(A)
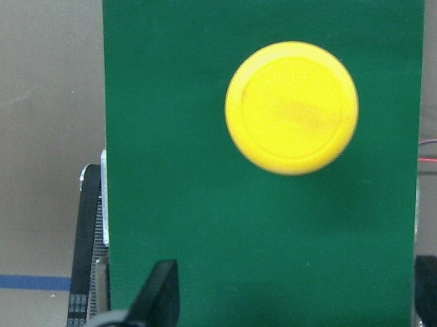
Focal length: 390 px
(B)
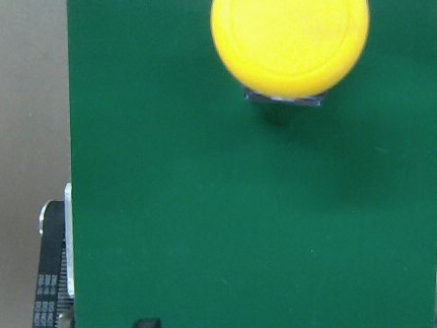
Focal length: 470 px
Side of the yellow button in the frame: right.
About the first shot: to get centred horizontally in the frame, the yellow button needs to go left.
